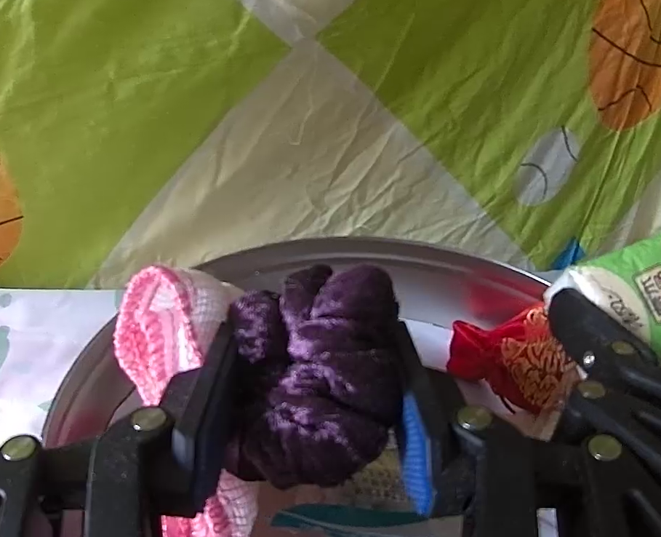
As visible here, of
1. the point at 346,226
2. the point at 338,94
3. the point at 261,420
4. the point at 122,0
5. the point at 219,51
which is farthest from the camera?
the point at 346,226

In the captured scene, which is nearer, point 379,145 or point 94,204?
point 94,204

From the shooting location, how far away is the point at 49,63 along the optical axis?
0.183 m

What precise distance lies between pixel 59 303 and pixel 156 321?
0.719ft

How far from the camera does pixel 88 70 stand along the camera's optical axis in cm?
19.5

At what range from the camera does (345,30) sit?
0.758ft

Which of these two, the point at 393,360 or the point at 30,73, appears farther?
the point at 30,73

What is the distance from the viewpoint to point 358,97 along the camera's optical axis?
268mm

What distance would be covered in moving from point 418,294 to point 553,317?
135mm

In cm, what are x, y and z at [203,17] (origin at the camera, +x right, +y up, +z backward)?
(-6.6, 13.0, -19.8)

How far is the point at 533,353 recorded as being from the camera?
205 mm

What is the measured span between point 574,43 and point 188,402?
1.153 feet

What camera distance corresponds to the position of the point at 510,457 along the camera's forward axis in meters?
0.070

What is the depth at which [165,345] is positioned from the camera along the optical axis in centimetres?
11.0

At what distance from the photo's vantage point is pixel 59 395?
138mm

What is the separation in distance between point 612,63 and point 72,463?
16.22 inches

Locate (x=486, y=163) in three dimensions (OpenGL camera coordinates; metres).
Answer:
(0.120, 0.078, -0.318)

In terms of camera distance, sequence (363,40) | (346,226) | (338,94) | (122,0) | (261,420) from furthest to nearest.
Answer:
(346,226), (338,94), (363,40), (122,0), (261,420)

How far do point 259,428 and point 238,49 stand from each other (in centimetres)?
20.2

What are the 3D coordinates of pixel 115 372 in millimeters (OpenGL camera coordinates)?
(-94, -48, -177)

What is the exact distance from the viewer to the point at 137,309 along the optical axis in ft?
0.370

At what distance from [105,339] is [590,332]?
0.181 m
